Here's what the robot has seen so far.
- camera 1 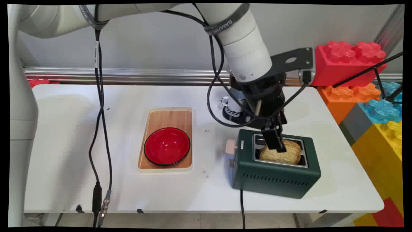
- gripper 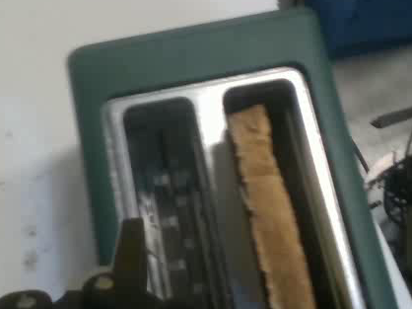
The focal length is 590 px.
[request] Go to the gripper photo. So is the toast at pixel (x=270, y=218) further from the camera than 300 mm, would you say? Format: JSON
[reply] {"estimate": false}
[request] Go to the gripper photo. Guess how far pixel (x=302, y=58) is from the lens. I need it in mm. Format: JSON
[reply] {"estimate_mm": 287}
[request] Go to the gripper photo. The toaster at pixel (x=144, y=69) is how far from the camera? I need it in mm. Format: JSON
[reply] {"estimate_mm": 283}
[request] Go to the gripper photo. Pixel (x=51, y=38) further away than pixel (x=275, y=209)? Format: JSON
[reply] {"estimate": true}
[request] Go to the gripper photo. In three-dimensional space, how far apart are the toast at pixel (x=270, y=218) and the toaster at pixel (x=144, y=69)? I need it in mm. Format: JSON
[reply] {"estimate_mm": 105}
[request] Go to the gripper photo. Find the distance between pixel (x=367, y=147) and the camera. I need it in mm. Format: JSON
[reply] {"estimate_mm": 1022}
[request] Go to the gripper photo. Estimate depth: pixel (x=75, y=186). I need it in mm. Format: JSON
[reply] {"estimate_mm": 429}
